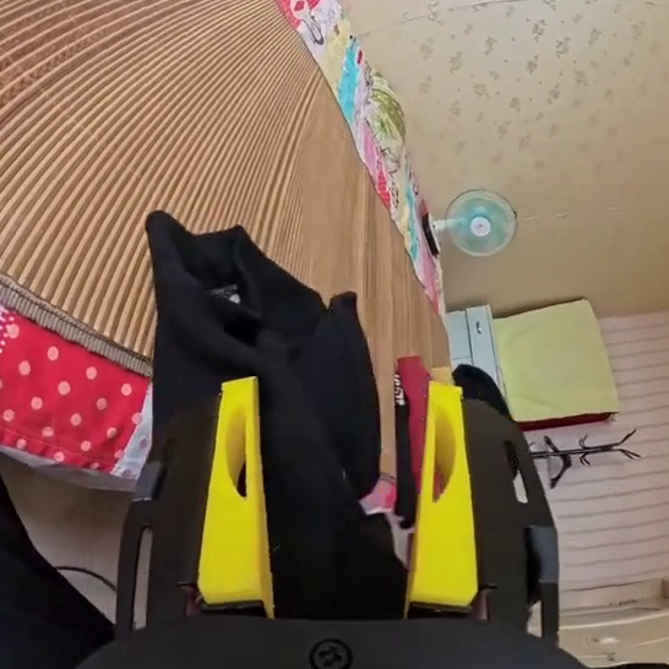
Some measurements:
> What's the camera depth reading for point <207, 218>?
approximately 0.3 meters
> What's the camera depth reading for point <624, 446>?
approximately 2.1 meters
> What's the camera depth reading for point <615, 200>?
approximately 1.7 meters
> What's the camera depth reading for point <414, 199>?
approximately 1.6 meters
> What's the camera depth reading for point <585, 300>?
approximately 2.5 meters
